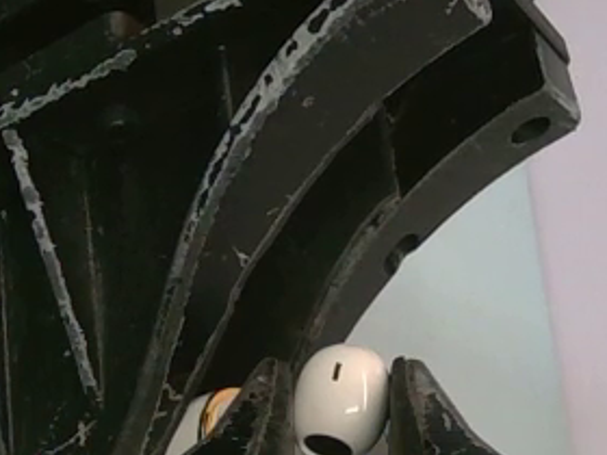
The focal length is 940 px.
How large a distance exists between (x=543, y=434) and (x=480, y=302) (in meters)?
0.124

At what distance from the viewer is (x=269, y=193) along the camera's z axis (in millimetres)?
141

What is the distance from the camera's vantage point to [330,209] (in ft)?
0.548

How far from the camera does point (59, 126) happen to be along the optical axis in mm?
152

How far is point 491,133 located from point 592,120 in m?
0.756

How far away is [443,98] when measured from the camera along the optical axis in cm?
16.3

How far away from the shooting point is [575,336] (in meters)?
0.814

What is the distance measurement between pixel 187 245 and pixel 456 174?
2.15 inches

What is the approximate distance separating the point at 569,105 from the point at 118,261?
8.2 centimetres

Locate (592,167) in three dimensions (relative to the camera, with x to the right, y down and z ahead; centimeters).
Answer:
(26.8, -5.5, 85.6)

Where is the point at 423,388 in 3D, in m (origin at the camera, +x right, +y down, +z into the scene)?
(0.016, 0.022, 0.123)

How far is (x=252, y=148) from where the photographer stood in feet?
0.436

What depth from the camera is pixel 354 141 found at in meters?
0.167

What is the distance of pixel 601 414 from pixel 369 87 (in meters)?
0.706

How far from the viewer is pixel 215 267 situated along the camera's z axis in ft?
0.462

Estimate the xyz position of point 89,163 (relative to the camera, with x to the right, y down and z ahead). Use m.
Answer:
(-0.035, -0.010, 0.156)

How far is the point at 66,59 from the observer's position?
149 mm

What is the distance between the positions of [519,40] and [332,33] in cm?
4.6
